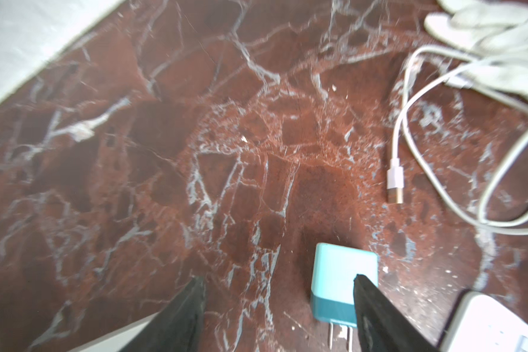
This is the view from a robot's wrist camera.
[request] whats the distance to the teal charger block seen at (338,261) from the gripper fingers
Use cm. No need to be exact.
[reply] 6 cm
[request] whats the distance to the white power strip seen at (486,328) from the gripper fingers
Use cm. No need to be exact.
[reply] 16 cm
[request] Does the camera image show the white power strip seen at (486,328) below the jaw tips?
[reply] yes
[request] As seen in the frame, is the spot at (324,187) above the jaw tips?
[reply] yes
